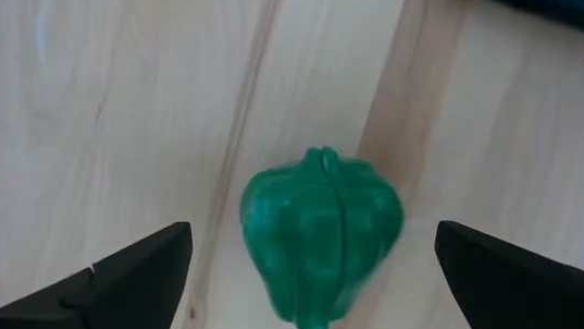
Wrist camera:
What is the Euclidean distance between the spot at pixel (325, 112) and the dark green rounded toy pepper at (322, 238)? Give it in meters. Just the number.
0.047

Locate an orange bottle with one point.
no orange bottle in this image

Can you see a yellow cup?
no

